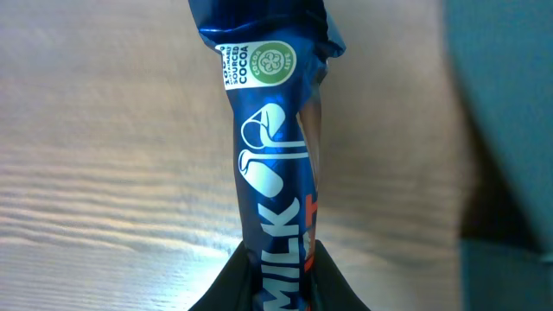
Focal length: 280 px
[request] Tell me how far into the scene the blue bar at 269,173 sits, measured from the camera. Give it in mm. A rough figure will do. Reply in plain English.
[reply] Somewhere near 66 mm.
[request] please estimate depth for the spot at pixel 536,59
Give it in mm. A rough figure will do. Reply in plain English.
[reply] 241 mm.
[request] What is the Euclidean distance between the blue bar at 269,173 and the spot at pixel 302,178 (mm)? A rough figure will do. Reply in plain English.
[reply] My estimate is 8 mm.
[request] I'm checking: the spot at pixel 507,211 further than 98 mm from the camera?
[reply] yes
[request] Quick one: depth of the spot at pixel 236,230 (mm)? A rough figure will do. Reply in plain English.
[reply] Close to 228 mm.
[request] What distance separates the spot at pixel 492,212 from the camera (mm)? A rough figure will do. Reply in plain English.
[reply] The spot at pixel 492,212 sits about 229 mm away.
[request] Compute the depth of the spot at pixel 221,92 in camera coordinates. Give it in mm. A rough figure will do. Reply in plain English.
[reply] 245 mm from the camera.
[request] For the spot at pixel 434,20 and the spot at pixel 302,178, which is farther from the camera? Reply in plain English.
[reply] the spot at pixel 434,20
